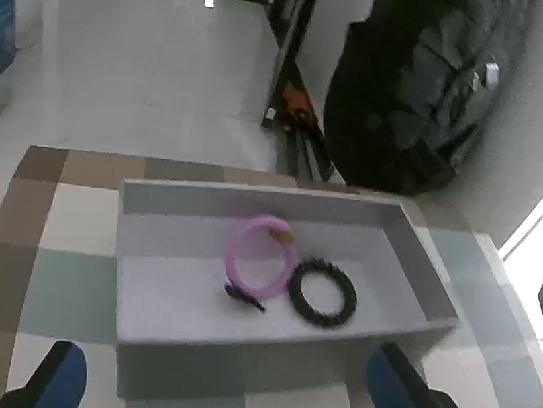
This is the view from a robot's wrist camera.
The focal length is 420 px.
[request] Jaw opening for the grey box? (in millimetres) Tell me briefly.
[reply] It's about 115 mm across.
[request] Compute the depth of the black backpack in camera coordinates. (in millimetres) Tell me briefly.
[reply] That's 439 mm.
